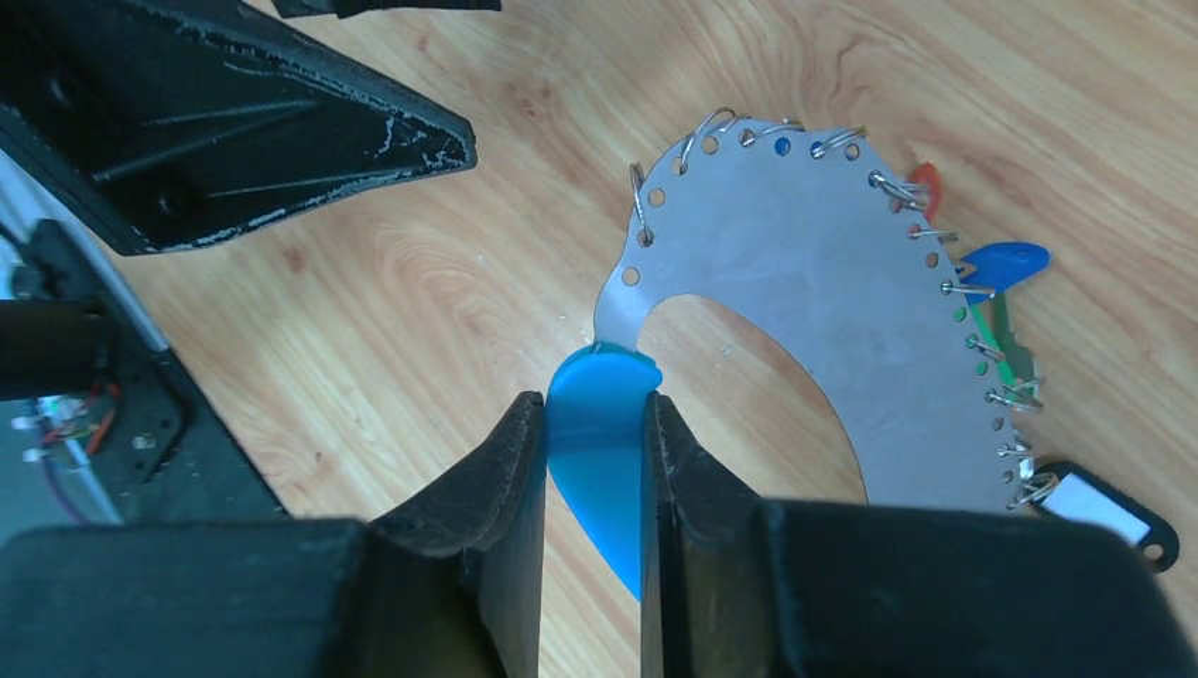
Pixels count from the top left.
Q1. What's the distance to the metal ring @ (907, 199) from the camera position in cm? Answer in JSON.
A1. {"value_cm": 15.7}

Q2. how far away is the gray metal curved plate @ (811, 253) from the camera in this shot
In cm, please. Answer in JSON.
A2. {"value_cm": 15.0}

